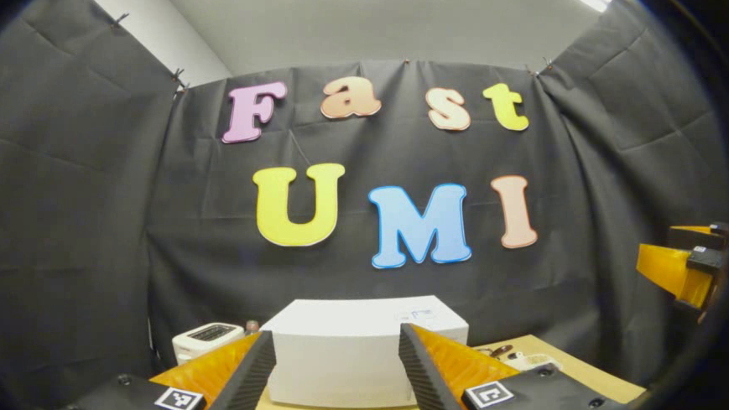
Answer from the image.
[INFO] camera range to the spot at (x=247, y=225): 92 cm
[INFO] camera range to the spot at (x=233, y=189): 97 cm
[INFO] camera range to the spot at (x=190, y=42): 162 cm
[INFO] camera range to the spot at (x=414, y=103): 109 cm
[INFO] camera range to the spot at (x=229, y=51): 210 cm
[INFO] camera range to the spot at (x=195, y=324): 82 cm
